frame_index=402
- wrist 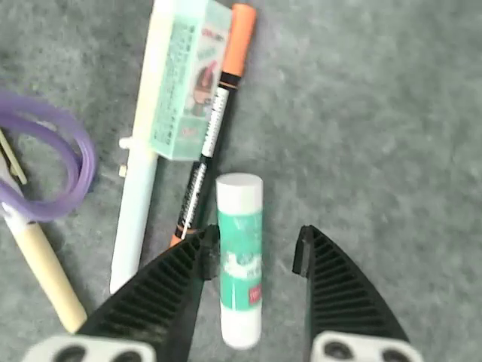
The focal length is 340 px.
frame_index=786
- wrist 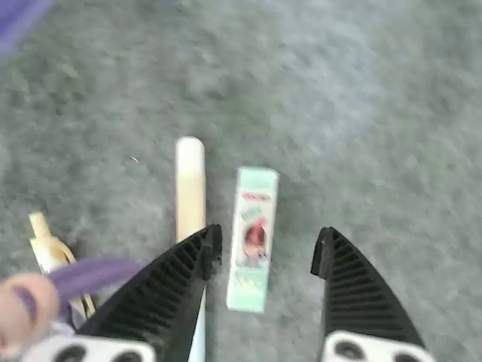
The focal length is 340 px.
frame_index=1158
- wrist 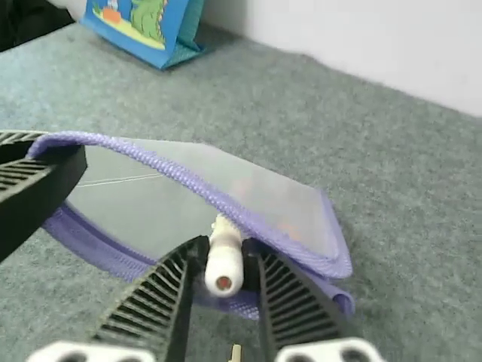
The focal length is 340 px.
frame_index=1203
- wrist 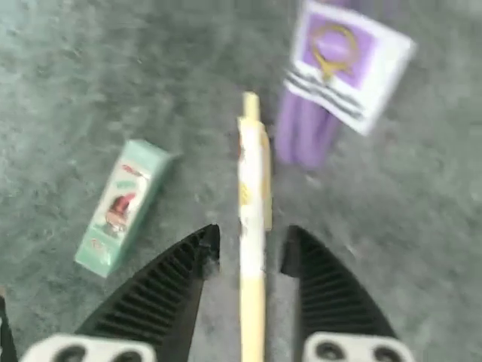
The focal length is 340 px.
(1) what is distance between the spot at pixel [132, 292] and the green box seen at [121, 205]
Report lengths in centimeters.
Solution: 6.5
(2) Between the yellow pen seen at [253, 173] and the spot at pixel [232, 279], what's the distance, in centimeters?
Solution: 5.3
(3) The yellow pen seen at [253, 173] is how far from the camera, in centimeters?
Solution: 14.7
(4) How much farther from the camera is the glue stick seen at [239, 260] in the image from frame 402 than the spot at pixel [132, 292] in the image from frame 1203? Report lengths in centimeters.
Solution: 5.6
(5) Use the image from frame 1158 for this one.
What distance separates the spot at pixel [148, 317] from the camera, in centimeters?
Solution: 8.7
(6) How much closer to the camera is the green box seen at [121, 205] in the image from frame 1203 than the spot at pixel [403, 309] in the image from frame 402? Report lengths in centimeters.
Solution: 2.5
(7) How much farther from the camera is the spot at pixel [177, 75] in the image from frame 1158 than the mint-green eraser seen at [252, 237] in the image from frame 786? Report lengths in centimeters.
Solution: 31.5
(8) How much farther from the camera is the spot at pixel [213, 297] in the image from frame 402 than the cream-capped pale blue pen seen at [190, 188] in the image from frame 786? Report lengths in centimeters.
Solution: 2.3
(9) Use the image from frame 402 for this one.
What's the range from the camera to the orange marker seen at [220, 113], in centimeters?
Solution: 14.8
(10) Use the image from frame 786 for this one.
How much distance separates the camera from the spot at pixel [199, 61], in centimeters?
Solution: 15.5
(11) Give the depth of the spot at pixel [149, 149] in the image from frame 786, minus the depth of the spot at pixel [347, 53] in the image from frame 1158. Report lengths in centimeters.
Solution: -28.6
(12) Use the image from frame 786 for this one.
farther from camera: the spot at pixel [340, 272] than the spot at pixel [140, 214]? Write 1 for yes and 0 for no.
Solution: 0
